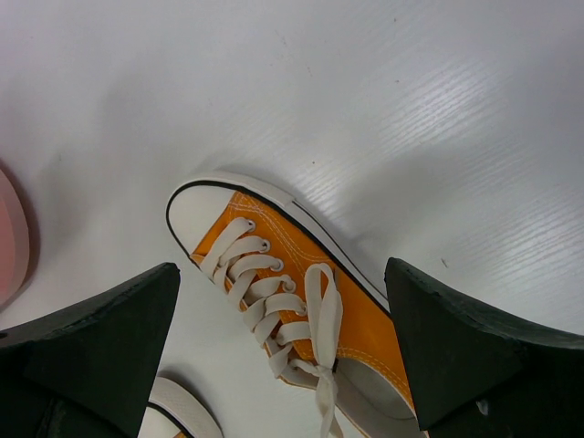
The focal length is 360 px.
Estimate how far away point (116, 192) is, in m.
0.336
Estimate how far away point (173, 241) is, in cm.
32.3
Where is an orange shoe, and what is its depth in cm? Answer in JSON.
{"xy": [319, 318], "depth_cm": 21.7}
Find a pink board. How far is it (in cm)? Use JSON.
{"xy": [15, 251], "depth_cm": 36.2}
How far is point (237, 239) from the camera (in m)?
0.241
